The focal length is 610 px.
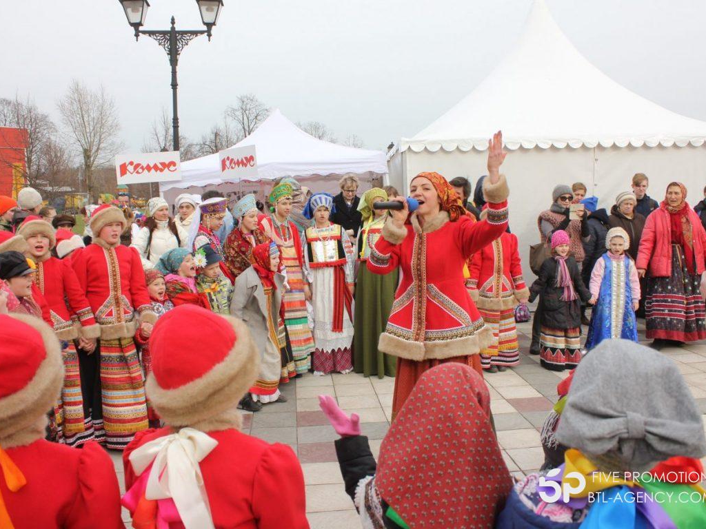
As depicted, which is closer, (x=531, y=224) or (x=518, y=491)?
(x=518, y=491)

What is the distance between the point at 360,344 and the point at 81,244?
305 centimetres

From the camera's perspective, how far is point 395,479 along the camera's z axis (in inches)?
60.2

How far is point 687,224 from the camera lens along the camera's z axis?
7.15 metres

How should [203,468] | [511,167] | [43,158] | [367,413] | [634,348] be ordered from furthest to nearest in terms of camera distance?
[43,158] > [511,167] > [367,413] > [203,468] > [634,348]

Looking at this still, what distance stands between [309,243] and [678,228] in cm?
431

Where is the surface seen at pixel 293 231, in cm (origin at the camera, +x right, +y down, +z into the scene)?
(-64, -35, 659)

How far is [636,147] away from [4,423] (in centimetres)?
976

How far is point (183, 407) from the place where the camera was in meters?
1.72

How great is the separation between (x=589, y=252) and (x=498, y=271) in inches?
83.8

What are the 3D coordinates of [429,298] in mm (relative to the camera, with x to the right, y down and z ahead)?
(465, 208, 3743)

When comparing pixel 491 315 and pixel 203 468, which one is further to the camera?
pixel 491 315

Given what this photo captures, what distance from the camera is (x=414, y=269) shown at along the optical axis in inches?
148

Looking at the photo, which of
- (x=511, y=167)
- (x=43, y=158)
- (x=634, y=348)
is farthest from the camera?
(x=43, y=158)

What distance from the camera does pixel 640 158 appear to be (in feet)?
31.6

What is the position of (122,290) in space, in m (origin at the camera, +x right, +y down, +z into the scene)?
(-1.75, 0.20, 4.68)

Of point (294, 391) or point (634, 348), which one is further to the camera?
point (294, 391)

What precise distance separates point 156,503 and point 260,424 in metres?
3.62

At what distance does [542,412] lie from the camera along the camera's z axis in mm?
5372

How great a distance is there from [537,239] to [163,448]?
8.94 m

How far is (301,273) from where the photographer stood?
6684mm

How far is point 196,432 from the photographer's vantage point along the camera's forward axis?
5.54 ft

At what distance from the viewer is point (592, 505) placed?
56.1 inches
